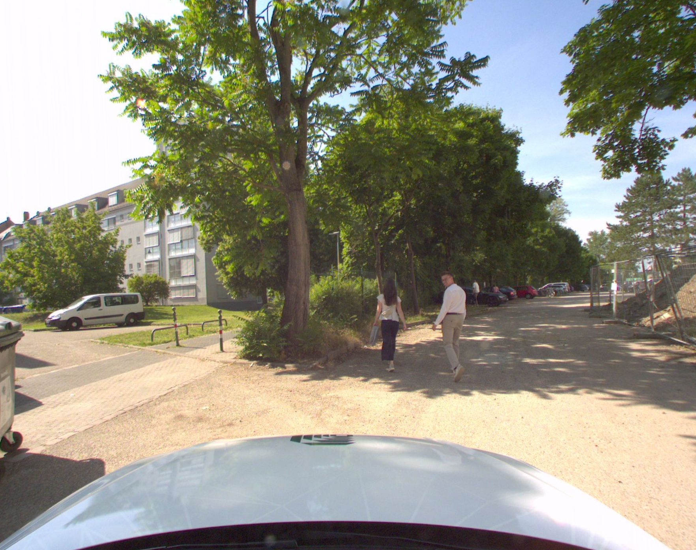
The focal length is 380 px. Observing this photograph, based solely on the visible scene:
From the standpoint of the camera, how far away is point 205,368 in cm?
747

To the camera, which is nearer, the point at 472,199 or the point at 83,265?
the point at 472,199

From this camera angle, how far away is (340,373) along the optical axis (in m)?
6.97

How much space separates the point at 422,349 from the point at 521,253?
155 ft

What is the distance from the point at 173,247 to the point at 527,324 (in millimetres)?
37021

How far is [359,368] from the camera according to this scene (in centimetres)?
728

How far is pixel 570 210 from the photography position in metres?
75.3

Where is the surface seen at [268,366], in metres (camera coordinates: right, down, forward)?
(-1.60, 1.77, 7.32)

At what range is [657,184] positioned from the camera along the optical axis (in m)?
60.8

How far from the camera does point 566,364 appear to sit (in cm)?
726

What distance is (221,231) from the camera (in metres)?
8.57

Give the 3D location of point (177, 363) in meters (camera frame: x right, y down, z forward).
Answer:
(-3.76, 1.90, 8.02)

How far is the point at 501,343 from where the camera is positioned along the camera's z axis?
9.79 m

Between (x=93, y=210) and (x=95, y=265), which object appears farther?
(x=93, y=210)

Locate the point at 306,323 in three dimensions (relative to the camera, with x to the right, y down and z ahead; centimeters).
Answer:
(-100, 109, 862)

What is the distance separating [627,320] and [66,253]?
1245 inches

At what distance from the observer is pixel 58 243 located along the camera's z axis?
2990cm

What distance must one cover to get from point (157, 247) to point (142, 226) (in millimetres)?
2798

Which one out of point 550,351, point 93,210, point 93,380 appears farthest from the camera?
point 93,210

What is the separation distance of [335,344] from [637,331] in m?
8.49

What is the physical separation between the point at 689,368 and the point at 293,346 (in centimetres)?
678

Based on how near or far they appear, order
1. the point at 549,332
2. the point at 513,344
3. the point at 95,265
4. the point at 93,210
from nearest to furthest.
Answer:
the point at 513,344, the point at 549,332, the point at 95,265, the point at 93,210

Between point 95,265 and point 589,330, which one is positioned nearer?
point 589,330
